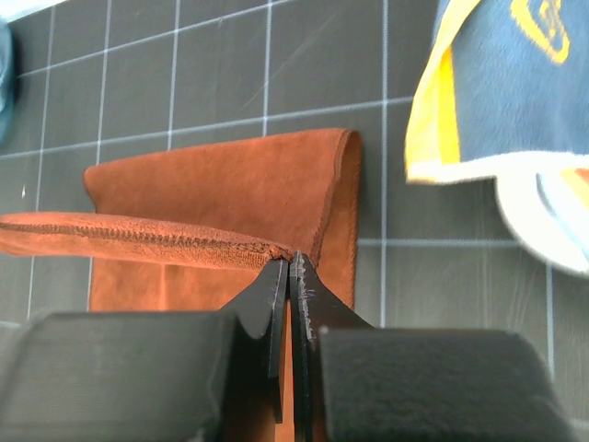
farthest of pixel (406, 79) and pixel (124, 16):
pixel (124, 16)
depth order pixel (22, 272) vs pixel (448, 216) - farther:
pixel (22, 272)
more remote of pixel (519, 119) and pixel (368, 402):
pixel (519, 119)
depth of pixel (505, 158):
5.7 in
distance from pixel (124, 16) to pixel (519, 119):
17.0 in
